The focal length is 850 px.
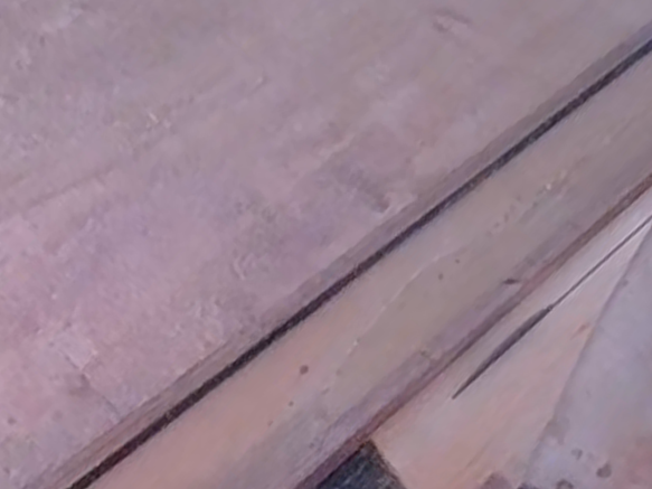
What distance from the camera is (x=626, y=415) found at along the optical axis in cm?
65.3

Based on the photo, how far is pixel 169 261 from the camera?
732 millimetres

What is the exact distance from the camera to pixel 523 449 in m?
0.622

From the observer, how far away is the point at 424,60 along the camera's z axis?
2.911 feet

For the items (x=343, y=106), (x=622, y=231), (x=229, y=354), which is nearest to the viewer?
(x=229, y=354)

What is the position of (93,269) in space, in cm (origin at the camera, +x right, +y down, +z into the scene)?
(-19.7, 2.1, 72.8)

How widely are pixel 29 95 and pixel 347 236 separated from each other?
13.77 inches

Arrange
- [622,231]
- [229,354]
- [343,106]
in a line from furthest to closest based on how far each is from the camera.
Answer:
[343,106]
[622,231]
[229,354]

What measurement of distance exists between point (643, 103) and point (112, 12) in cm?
55.1

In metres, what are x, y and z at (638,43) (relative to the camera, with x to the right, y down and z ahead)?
(0.311, -0.201, 0.844)

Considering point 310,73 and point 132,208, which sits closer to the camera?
point 132,208

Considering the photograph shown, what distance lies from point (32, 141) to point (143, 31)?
177mm

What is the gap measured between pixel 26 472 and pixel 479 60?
580mm

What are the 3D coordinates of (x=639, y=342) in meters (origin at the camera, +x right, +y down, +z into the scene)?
(0.255, 0.080, 0.689)

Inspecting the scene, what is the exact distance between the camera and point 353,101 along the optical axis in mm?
848

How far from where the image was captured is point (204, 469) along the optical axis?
2.005 ft

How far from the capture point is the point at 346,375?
655 millimetres

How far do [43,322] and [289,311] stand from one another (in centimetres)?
20.3

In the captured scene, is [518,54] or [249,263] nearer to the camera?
[249,263]

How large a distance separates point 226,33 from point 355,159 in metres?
0.221

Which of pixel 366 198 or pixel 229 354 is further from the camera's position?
pixel 366 198

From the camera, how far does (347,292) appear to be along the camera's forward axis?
2.281 feet

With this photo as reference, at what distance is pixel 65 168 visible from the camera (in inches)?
30.94
